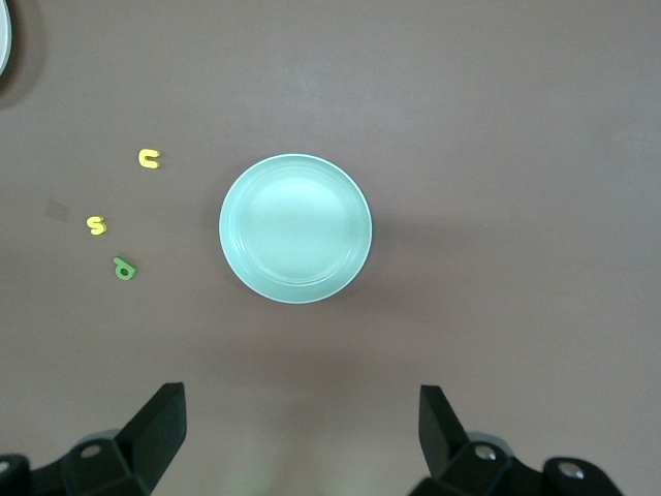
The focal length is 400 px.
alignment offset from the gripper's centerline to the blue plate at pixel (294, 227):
left 4 cm; up 4 cm
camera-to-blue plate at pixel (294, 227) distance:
54 cm
